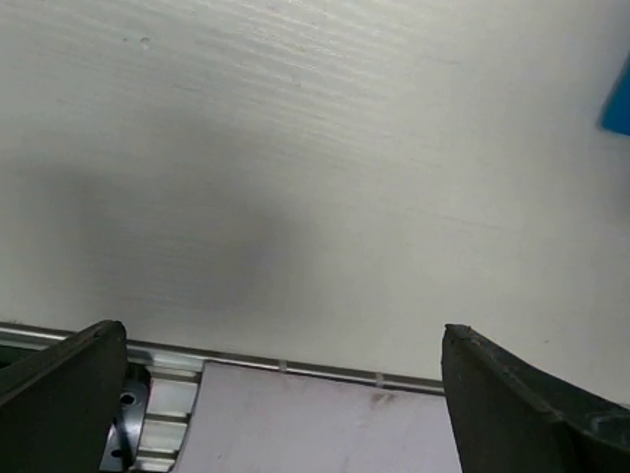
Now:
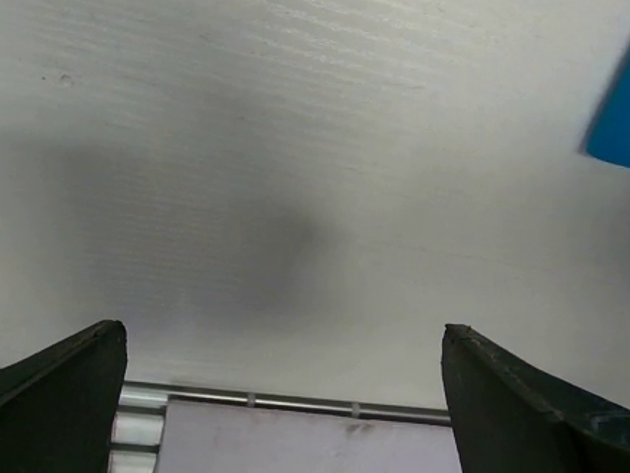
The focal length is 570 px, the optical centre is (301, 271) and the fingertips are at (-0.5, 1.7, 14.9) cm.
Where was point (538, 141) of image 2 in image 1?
[561, 113]
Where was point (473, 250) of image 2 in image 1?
[494, 221]
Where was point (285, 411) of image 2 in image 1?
[314, 378]
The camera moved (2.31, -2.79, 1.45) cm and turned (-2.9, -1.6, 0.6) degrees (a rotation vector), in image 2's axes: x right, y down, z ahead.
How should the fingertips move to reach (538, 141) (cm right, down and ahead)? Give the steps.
Same point in image 1: (561, 113)
Lens distortion: small
Corrected for the turn = (561, 113) rotated by (2.9, 1.6, -0.6) degrees = (583, 76)
Disparity in y = 76 - 141 = -65 px
Pixels from centre = 76 - 271 = -195 px
Depth = (focal length * move down - pixels from centre * move ahead) / disparity = (570 * (-2.79) - (-195) * 1.45) / (-65) = (-1590.3 - (-282.75)) / (-65) = -1307.55 / (-65) = 20.1 cm
Right of the camera = (x - centre x) * depth / focal length = (538 - 301) * 20.1 / 570 = 8.4 cm
Down from the camera = (y - centre y) * depth / focal length = (141 - 271) * 20.1 / 570 = -4.6 cm
Offset = (right, down, depth) - fingertips = (8.4, -4.6, 20.1) - (-0.5, 1.7, 14.9) = (8.9, -6.3, 5.2) cm
Between the fingers? no
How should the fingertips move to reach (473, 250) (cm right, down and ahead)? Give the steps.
Same point in image 1: (494, 221)
Lens distortion: small
Corrected for the turn = (494, 221) rotated by (2.9, 1.6, -0.6) degrees = (512, 189)
Disparity in y = 189 - 250 = -61 px
Pixels from centre = 189 - 271 = -82 px
Depth = (focal length * move down - pixels from centre * move ahead) / disparity = (570 * (-2.79) - (-82) * 1.45) / (-61) = (-1590.3 - (-118.9)) / (-61) = -1471.4 / (-61) = 24.1 cm
Right of the camera = (x - centre x) * depth / focal length = (473 - 301) * 24.1 / 570 = 7.3 cm
Down from the camera = (y - centre y) * depth / focal length = (250 - 271) * 24.1 / 570 = -0.9 cm
Offset = (right, down, depth) - fingertips = (7.3, -0.9, 24.1) - (-0.5, 1.7, 14.9) = (7.8, -2.6, 9.2) cm
Between the fingers? no
